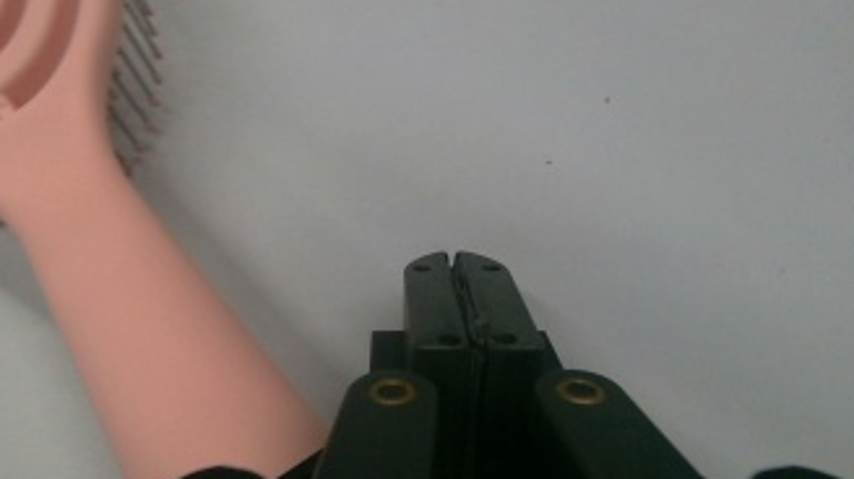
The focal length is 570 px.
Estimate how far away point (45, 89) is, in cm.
10.0
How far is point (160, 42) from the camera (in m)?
0.14
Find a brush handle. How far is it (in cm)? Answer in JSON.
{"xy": [199, 402], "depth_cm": 7.3}
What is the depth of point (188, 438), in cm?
6.9
